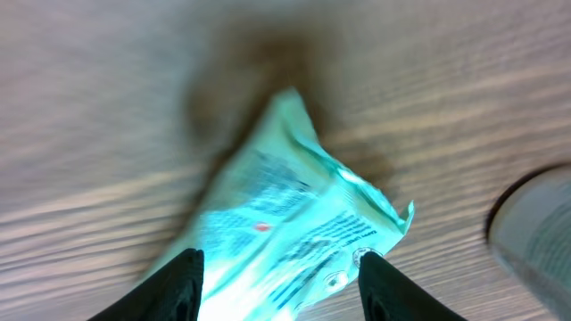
tool tip to the teal packet at (294, 218), distance please

approx. 29 mm

